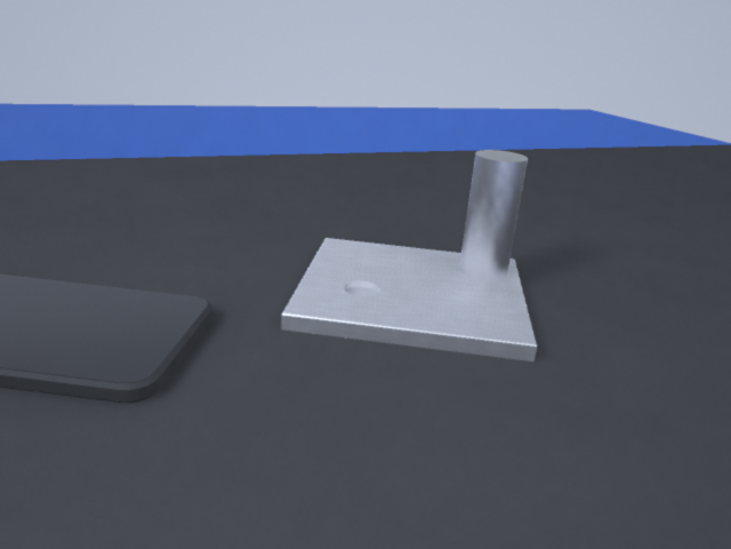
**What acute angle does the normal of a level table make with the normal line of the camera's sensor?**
Around 66°.

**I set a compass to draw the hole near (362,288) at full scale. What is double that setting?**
Around 0.7 inches.

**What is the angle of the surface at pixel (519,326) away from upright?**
Around 90°.

